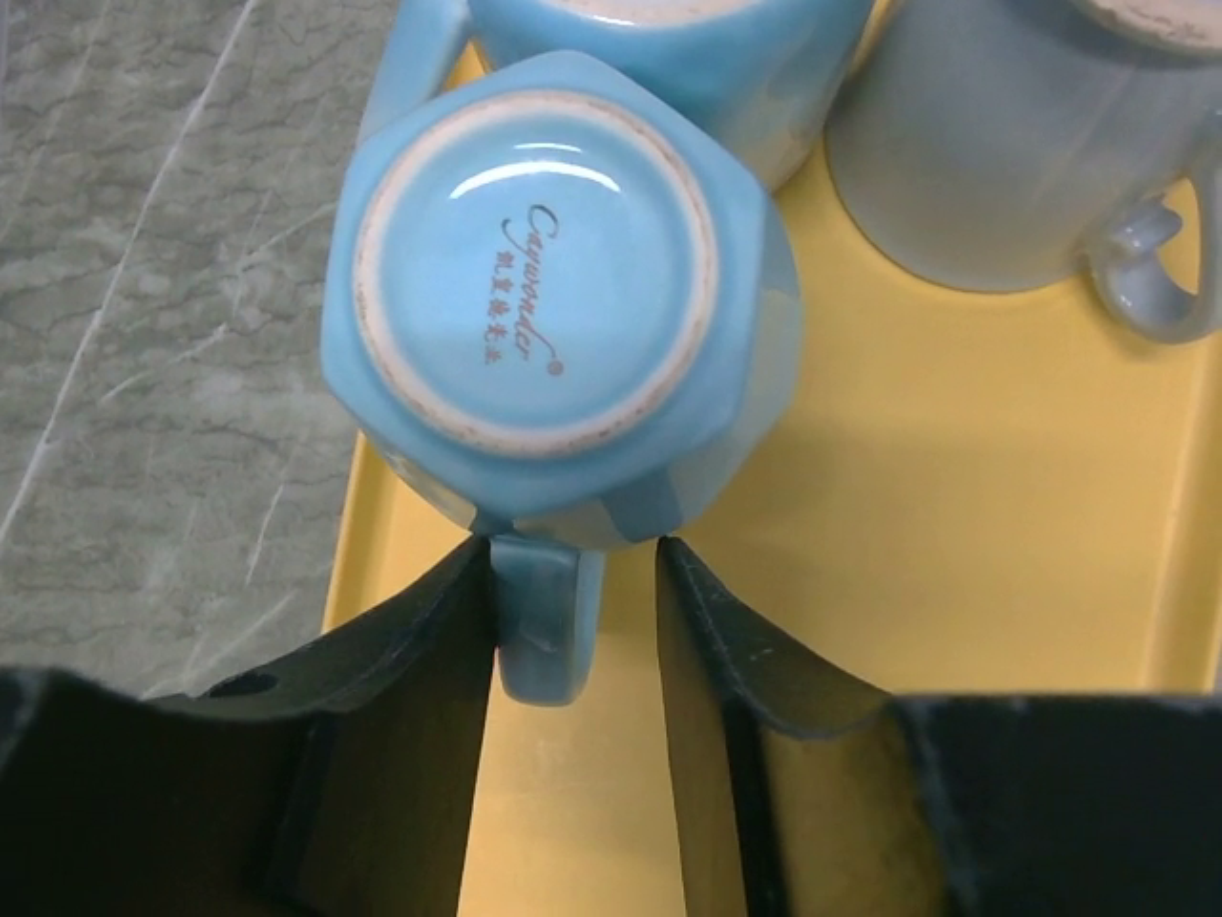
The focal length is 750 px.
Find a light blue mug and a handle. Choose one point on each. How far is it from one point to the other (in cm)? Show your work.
Light blue mug: at (753, 67), depth ≈ 12.5 cm
Handle: at (548, 583), depth ≈ 12.4 cm
Offset in the image plane ≈ 9.3 cm
Depth offset = 12.5 − 12.4 = 0.1 cm
Straight-line distance = √(offset in the image plane² + depth offset²) = √(9.3² + 0.1²) = 9.3 cm
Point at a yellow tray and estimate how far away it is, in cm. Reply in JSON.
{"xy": [978, 505], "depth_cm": 19.5}
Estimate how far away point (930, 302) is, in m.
0.20
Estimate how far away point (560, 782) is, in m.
0.20
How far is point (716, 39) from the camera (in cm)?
11.8
